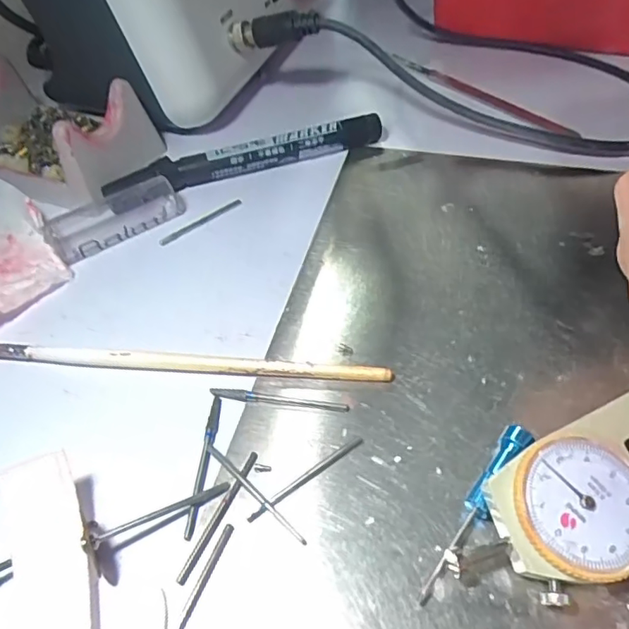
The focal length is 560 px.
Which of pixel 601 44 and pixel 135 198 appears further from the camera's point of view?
pixel 601 44

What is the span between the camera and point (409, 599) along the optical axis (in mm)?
153

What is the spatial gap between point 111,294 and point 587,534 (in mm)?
196

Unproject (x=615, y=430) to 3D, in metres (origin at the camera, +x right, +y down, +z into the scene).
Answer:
(0.089, 0.034, 0.166)

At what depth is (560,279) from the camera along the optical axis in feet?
0.75

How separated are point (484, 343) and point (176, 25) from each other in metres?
0.21

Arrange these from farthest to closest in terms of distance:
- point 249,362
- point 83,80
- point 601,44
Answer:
point 601,44 > point 83,80 > point 249,362

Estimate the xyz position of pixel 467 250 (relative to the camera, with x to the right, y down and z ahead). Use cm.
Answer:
(6.6, -2.8, 24.2)

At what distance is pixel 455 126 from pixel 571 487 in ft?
0.72

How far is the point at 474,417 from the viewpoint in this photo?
18.8cm

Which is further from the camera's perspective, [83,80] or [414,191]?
[83,80]

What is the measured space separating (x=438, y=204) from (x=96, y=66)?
19.2 cm

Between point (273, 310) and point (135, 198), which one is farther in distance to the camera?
point (135, 198)

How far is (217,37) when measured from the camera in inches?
11.63

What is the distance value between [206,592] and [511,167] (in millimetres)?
234

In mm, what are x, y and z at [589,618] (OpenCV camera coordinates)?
(73, 80, 148)

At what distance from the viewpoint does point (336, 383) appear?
200 millimetres

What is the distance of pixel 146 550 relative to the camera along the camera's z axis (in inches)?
6.60

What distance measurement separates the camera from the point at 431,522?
0.17 meters

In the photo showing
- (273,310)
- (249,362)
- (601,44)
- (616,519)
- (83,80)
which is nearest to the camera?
(616,519)

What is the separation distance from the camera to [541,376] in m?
0.20

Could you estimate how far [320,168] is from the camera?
29.4 centimetres

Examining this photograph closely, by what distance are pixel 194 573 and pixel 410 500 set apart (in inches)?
2.66
